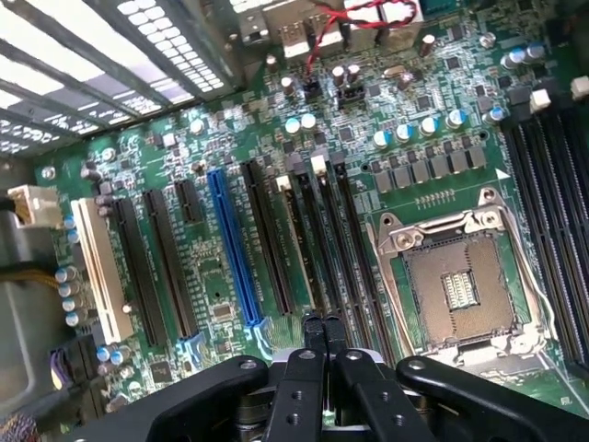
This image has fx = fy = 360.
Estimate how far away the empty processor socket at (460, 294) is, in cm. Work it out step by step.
Actual span ≈ 5.7 cm
Opposite edges: (446, 241), (473, 341)
Apparent span = √((473 − 446)² + (341 − 241)²) = 104 px
Depth = focal length × actual span / apparent span = 360 × 5.7 / 104 = 19.7 cm
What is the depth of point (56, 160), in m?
0.226
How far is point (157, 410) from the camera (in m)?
0.080
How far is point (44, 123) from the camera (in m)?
0.190
